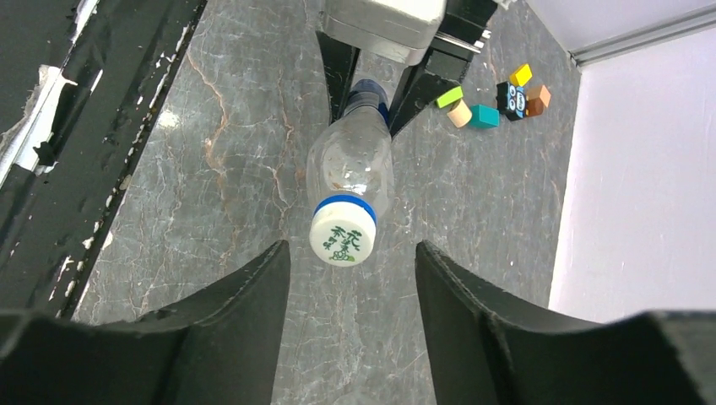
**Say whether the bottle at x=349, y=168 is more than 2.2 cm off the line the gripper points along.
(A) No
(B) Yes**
(A)

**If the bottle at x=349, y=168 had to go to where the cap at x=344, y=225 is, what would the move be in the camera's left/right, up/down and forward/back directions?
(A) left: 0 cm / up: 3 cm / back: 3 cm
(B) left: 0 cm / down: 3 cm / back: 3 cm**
(B)

